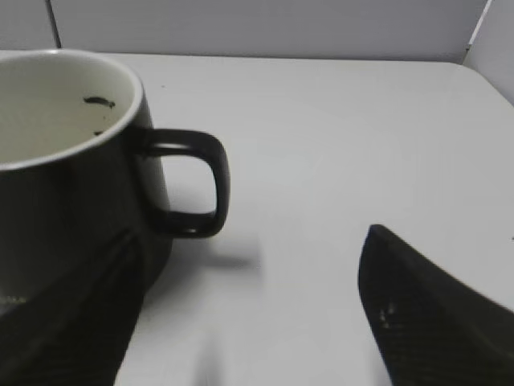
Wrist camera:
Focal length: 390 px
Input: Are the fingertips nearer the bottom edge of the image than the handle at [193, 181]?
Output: Yes
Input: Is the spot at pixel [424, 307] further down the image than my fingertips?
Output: Yes
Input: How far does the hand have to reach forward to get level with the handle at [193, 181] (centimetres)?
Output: 11.2 cm
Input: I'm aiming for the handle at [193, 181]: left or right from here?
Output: Left
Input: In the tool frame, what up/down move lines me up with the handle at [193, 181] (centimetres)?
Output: Down 2.4 cm
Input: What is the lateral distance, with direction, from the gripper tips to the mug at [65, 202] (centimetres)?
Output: Left 5.9 cm
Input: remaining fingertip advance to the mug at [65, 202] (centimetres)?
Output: 1.2 cm
